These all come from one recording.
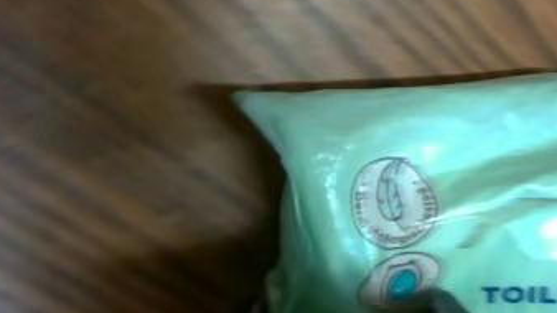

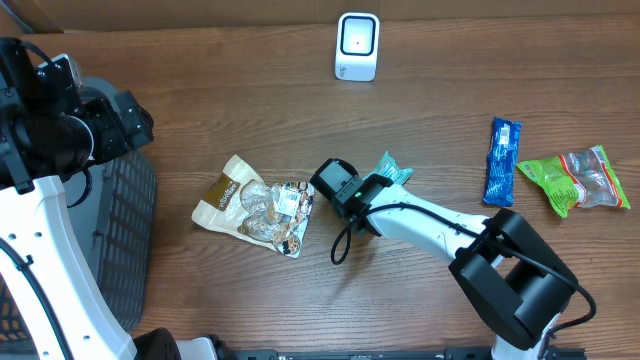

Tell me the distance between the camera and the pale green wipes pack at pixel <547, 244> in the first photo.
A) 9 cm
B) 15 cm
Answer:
A
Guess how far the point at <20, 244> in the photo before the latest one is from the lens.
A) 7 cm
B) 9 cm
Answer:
B
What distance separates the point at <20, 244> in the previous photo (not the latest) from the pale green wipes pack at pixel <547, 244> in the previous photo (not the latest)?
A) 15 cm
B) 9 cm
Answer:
B
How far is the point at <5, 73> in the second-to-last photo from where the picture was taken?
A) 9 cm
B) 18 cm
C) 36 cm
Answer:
A
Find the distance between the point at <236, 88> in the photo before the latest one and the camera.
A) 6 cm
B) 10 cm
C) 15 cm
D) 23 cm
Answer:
B
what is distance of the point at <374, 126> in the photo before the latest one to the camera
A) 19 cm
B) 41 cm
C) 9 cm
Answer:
C
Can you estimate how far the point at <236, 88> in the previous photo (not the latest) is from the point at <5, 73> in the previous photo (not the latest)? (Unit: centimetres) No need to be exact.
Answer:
4 cm
